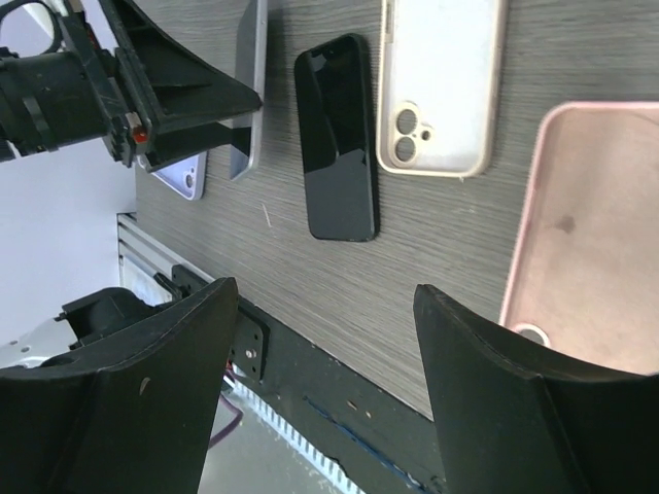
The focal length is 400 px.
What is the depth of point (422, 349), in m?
0.138
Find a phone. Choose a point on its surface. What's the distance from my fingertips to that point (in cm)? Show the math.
Where the fingertips would meet: pixel (323, 295), depth ≈ 14.9 cm
Phone: pixel (333, 72), depth ≈ 29.3 cm
Forward = object depth - fingertip depth = 29.3 - 14.9 = 14.4 cm
Right of the fingertips ≈ 0.4 cm
Down from the fingertips ≈ -14.5 cm
Straight-line distance = √(forward² + right² + down²) = √(14.4² + 0.4² + (-14.5)²) = 20.4 cm
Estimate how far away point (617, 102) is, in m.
0.187
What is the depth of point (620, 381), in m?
0.044
